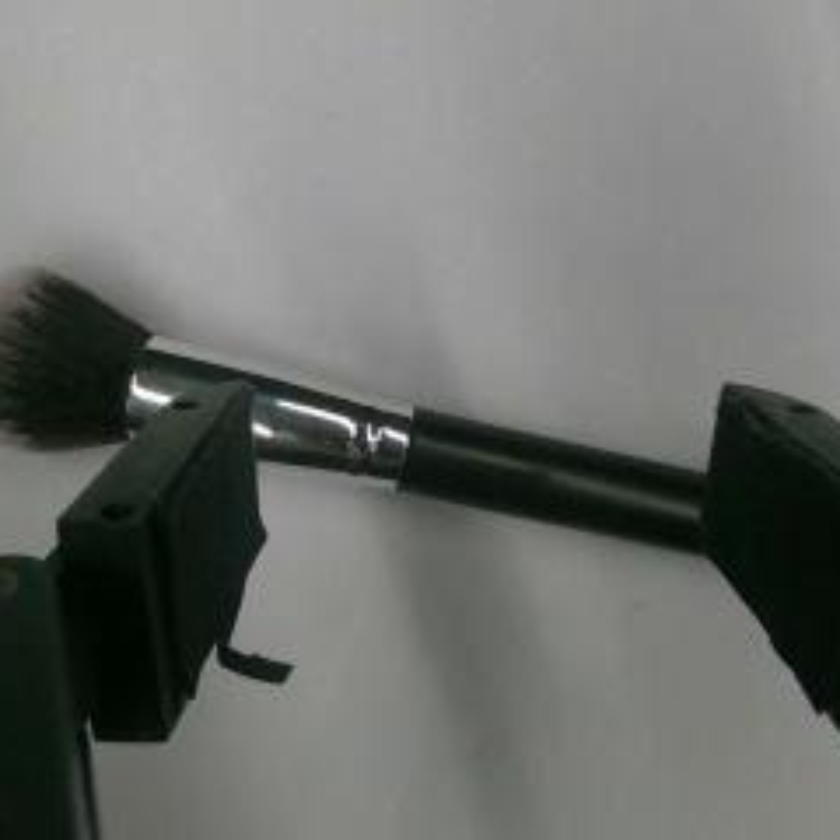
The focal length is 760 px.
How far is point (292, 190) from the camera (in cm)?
15.1
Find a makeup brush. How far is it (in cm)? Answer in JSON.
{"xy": [61, 372], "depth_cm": 13.4}
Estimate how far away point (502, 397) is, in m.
0.157
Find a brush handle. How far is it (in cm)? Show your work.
Position in the image: (477, 463)
Endpoints: (549, 519), (565, 444)
Size in the image = √((565 - 549)² + (519 - 444)²) = 77 px
True size ≈ 1.4 cm
Distance from the camera = focal length · true size / size in the image = 760 · 1.4 / 77 = 13.8 cm
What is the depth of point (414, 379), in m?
0.156
